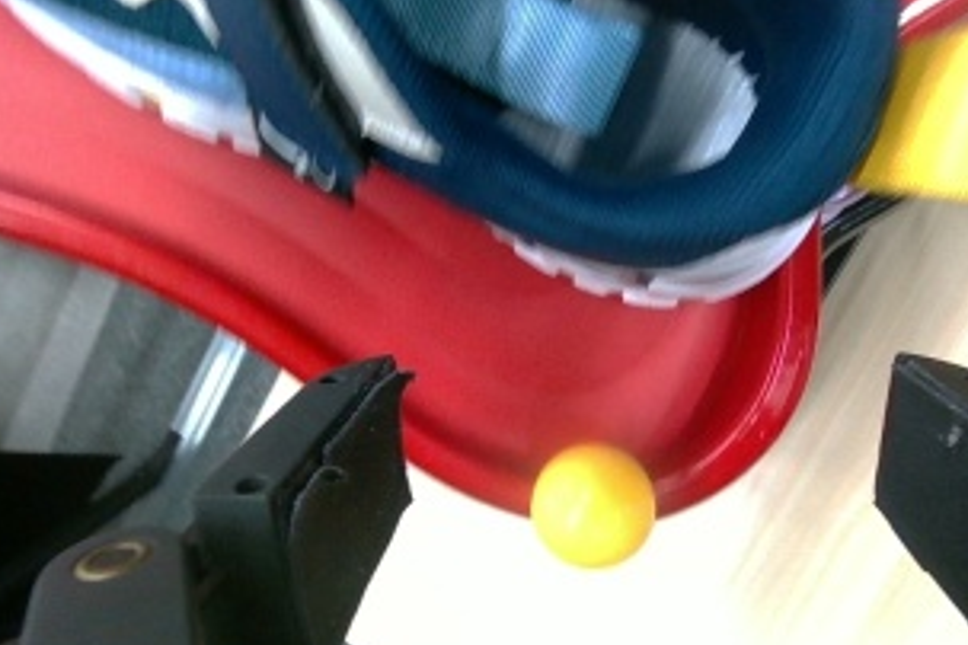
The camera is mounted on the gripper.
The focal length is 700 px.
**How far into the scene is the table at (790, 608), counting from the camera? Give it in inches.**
The depth of the table at (790, 608) is 19.0 in.

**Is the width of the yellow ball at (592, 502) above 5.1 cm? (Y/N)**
N

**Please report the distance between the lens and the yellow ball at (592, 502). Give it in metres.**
In camera coordinates, the yellow ball at (592, 502) has a depth of 0.168 m.

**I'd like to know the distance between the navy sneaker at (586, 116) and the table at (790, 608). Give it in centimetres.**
The table at (790, 608) lies at a distance from the navy sneaker at (586, 116) of about 43.8 cm.

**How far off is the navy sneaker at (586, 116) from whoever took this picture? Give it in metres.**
From the viewpoint of this photo, the navy sneaker at (586, 116) is 0.136 m away.

